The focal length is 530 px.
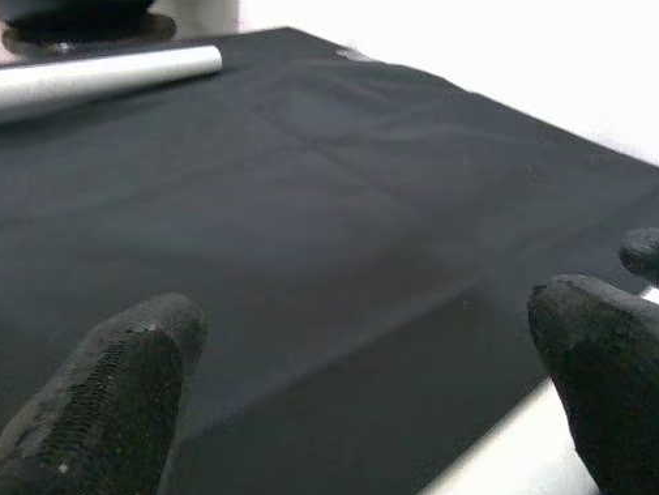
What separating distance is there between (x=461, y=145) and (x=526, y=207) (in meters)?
0.130

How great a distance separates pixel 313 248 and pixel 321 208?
5.9 cm

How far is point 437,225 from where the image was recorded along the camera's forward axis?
0.394 meters

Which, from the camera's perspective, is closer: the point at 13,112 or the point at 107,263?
the point at 107,263

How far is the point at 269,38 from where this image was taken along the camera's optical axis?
33.94 inches

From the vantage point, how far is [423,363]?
0.888ft

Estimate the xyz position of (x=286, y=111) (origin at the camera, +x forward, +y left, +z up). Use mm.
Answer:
(591, 48, 152)

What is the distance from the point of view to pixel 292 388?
0.838ft

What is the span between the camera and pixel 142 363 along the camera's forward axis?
0.075 metres

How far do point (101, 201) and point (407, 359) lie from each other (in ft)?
0.894

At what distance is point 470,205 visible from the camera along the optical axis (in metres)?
0.422

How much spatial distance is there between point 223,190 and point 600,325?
14.95 inches

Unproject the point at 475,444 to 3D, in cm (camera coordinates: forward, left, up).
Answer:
(22.7, -6.3, -8.5)

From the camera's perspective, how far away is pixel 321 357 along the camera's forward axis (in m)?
0.274

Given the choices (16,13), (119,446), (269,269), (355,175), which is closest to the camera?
(119,446)

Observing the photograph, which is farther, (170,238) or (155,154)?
(155,154)

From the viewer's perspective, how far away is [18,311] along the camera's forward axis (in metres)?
0.296

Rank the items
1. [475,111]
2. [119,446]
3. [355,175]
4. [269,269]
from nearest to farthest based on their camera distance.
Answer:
1. [119,446]
2. [269,269]
3. [355,175]
4. [475,111]

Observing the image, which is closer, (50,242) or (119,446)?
(119,446)

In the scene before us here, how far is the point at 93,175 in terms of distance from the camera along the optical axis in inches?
17.53

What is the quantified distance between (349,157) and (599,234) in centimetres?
22.2

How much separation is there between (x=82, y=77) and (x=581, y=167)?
0.517 metres

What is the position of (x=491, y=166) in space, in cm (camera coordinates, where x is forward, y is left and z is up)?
(48.8, -14.9, 7.5)
